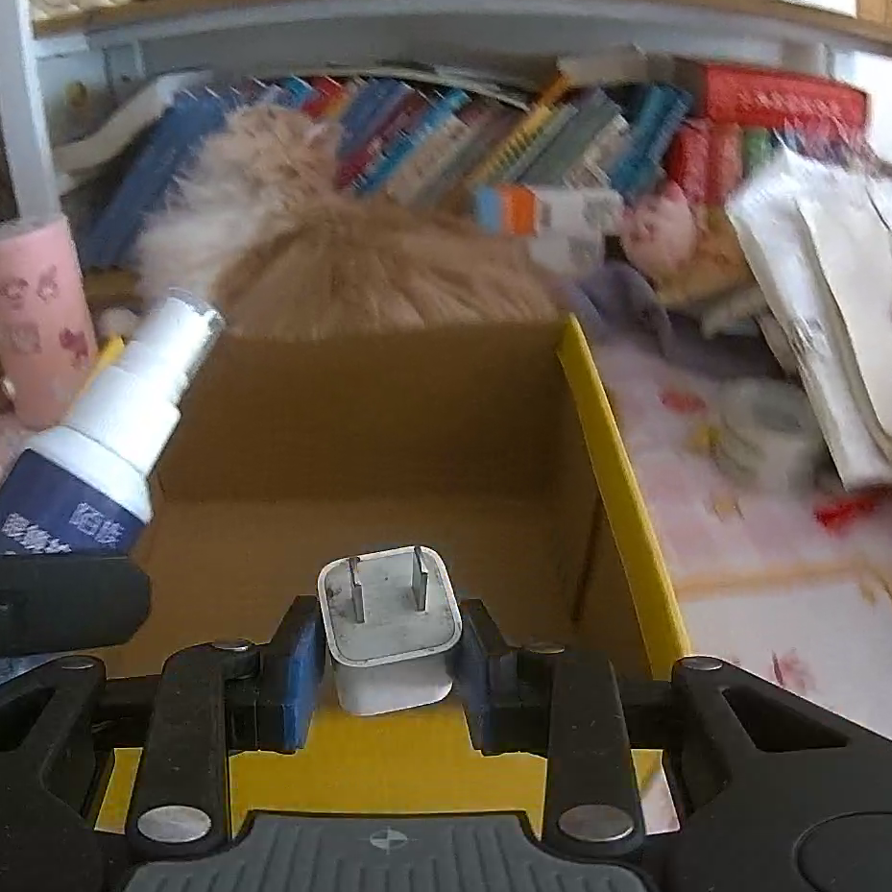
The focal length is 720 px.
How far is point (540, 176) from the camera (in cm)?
66.3
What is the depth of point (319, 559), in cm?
38.5
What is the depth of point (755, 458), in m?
0.423
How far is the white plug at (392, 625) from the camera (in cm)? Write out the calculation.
Real size ≈ 3.0 cm
Edges: (378, 551), (408, 710)
Size in the image = √((408 − 378)² + (710 − 551)²) = 162 px
Depth = focal length × real size ÷ size in the image = 720 × 3.0 ÷ 162 = 13.3 cm
